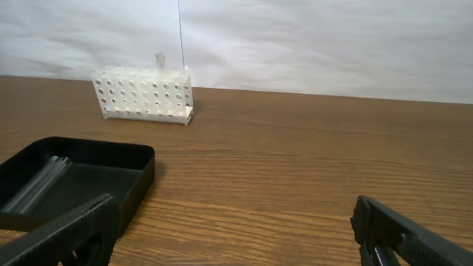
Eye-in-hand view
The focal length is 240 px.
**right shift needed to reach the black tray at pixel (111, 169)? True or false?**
False.

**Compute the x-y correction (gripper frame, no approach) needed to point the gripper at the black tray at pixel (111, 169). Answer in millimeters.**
190 left, 142 down

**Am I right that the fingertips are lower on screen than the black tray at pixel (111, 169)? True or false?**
True.

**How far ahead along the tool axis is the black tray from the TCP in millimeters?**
217

